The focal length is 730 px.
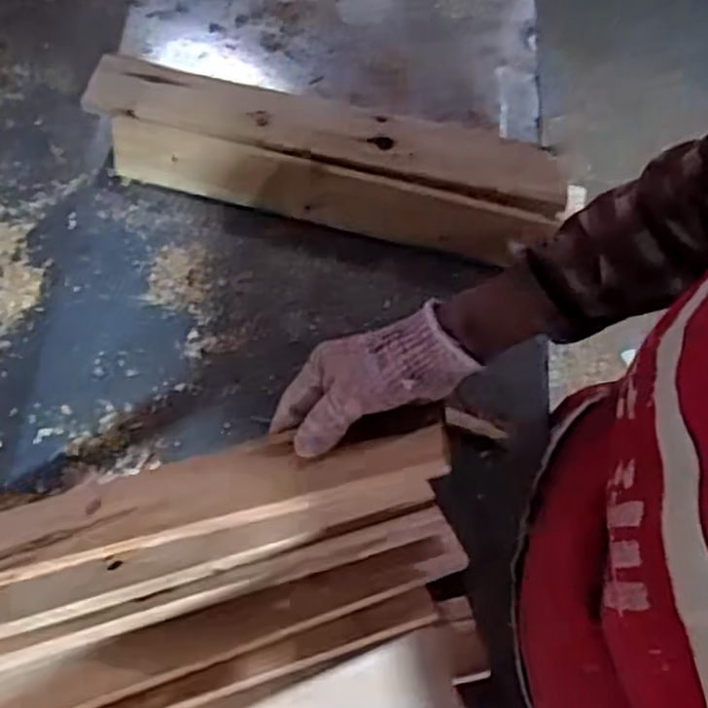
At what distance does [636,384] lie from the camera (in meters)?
0.301

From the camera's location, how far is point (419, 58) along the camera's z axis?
0.925 metres

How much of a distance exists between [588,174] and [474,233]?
36.30 inches

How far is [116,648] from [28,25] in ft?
2.415

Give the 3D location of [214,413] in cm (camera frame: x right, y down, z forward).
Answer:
(-13.8, 5.9, 72.3)

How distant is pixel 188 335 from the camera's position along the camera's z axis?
755mm

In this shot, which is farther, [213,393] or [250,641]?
[213,393]

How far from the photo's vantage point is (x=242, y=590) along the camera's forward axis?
611mm

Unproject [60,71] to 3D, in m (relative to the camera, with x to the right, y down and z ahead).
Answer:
(-0.356, -0.343, 0.889)

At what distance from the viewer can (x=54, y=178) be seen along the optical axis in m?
0.812

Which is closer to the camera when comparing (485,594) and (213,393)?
(485,594)

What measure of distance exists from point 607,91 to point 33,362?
54.80 inches

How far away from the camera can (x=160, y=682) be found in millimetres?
592

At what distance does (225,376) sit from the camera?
73.9 centimetres

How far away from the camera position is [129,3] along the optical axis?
0.920 metres

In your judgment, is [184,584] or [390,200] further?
[390,200]

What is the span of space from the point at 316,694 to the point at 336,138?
0.524 metres

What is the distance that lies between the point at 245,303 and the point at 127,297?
0.404ft

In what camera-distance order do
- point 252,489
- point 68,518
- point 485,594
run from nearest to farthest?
1. point 252,489
2. point 68,518
3. point 485,594

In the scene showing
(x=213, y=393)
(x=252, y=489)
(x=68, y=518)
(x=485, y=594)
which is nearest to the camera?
(x=252, y=489)

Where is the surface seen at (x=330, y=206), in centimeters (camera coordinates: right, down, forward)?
(-2.5, -15.5, 77.2)

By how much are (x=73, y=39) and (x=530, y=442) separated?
2.387 ft

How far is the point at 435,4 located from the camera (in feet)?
3.033
